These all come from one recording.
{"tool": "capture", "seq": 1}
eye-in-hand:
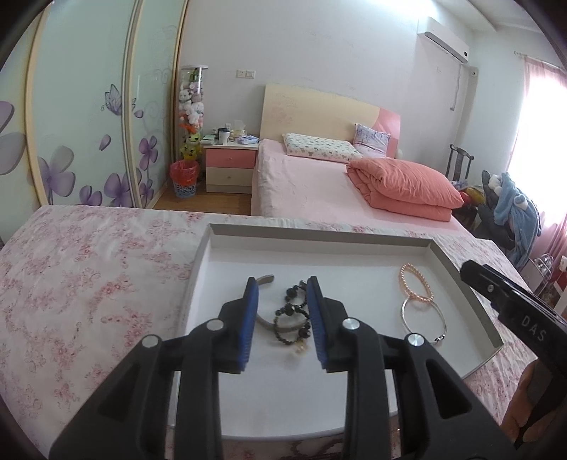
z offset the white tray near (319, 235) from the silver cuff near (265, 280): 0.04m
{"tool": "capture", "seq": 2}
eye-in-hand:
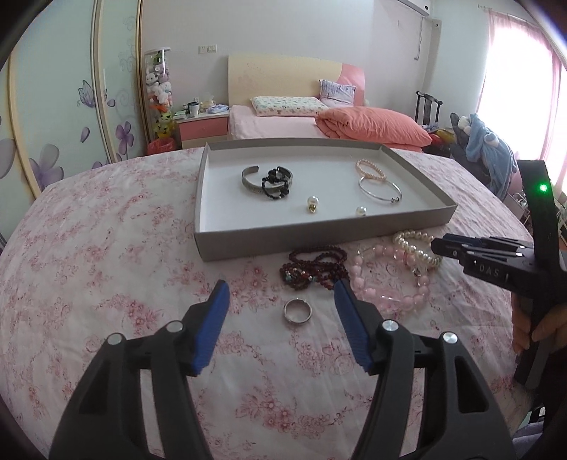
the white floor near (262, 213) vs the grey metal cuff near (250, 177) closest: The white floor
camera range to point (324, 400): 0.11m
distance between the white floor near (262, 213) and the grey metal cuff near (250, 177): 0.08m
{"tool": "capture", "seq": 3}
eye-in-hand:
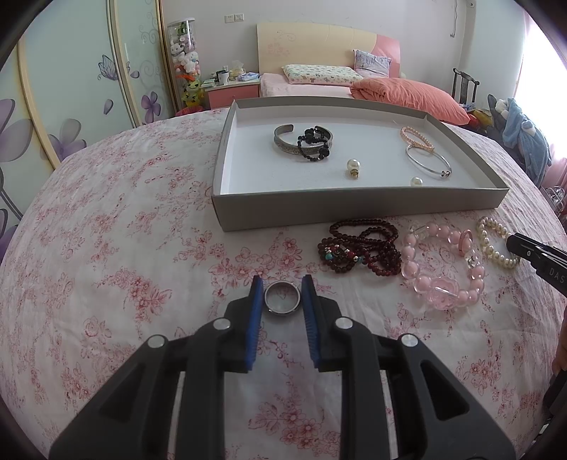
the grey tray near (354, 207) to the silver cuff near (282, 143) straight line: 0.11m
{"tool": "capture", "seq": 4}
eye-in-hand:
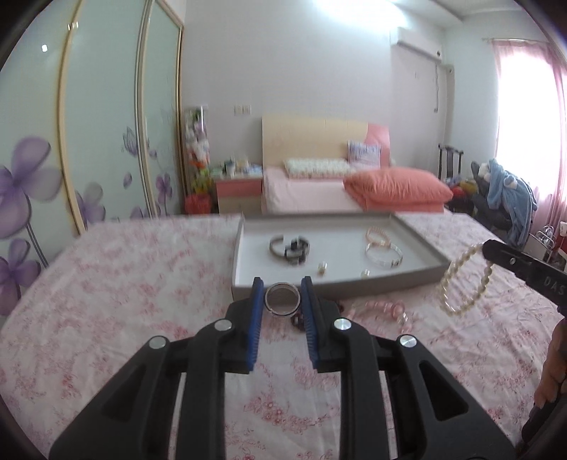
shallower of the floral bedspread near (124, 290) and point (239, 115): The floral bedspread near (124, 290)
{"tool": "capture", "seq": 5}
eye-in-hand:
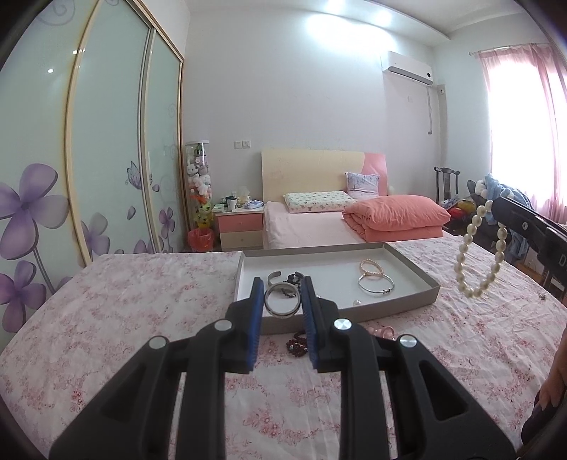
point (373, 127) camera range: 2.26m
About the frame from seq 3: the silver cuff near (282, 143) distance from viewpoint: 0.21m
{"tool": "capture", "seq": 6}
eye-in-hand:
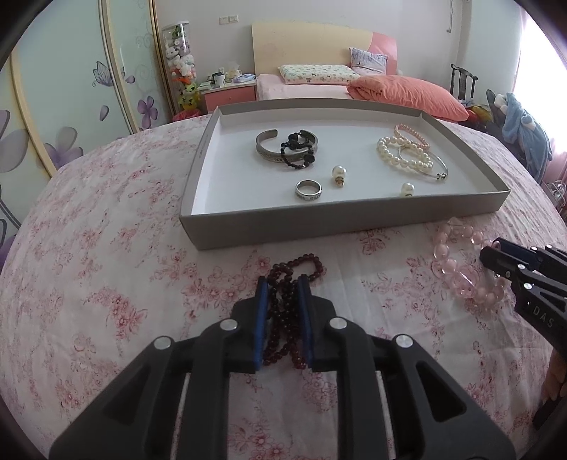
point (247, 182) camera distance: 0.19m
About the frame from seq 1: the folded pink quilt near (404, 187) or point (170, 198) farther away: Point (170, 198)
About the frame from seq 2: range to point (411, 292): 0.17m
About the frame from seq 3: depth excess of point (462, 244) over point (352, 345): 0.07m
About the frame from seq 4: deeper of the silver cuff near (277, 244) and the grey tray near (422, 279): The silver cuff
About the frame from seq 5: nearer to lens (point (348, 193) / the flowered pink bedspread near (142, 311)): The flowered pink bedspread near (142, 311)
